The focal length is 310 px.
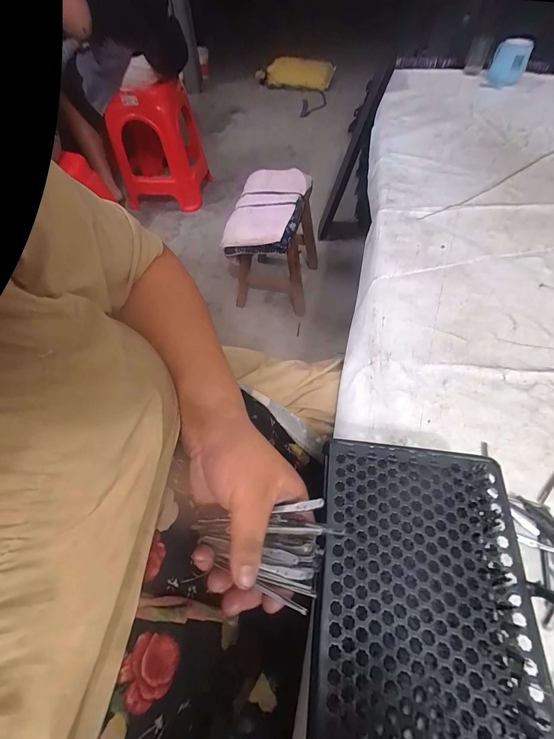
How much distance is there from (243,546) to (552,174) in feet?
3.29

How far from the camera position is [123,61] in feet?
3.53

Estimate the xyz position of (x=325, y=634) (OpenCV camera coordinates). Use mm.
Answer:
(33, 182, 214)

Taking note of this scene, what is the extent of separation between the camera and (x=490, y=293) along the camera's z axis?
48.1 cm

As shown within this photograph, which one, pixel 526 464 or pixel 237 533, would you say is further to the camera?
pixel 526 464

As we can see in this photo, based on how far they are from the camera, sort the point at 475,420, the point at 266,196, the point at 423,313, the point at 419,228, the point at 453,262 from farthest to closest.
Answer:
the point at 266,196
the point at 419,228
the point at 453,262
the point at 423,313
the point at 475,420

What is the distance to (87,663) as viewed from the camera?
0.16 meters

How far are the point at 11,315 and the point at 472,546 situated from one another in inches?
13.65

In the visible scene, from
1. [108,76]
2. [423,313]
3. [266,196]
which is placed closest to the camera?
[423,313]

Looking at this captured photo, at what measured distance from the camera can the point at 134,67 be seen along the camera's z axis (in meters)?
1.09

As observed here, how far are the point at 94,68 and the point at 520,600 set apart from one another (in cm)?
171.6

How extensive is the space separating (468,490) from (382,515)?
0.251ft

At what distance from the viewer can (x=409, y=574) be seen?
231mm

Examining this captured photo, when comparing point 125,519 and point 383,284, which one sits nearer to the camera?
point 125,519

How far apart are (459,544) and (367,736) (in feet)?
0.44

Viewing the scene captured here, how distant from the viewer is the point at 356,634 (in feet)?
0.70

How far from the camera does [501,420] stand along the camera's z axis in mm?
370

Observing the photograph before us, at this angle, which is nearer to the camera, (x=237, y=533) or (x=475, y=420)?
(x=237, y=533)

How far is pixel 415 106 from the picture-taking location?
869mm

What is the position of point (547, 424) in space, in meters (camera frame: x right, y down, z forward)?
(0.315, 0.064, 0.364)

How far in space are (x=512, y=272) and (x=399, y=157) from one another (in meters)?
0.41

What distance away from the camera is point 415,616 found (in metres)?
0.22

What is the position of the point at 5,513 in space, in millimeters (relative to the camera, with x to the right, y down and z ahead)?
(-137, 73, 158)
